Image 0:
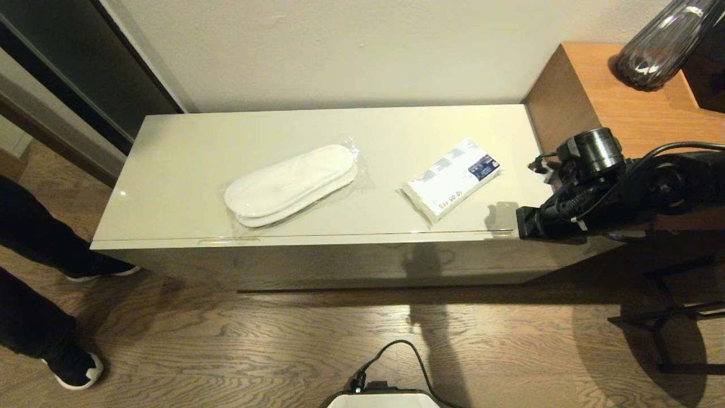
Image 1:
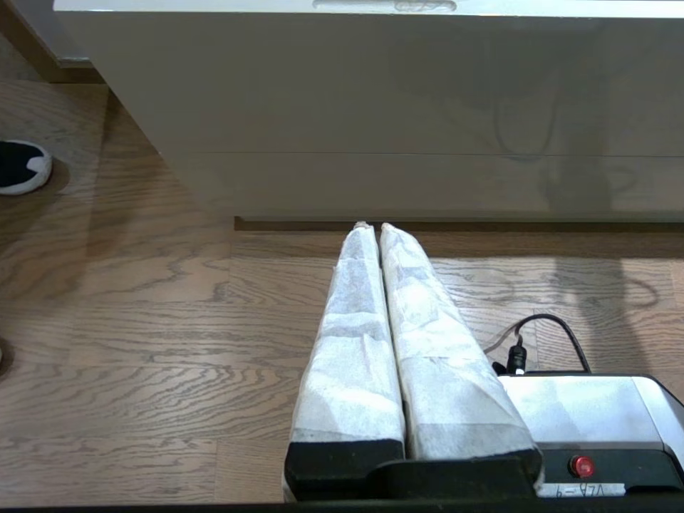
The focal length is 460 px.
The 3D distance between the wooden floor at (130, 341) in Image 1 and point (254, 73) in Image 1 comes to 0.651 m.
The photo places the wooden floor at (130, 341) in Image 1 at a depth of 0.910 m.
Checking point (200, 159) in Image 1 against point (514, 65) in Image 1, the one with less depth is point (514, 65) in Image 1.
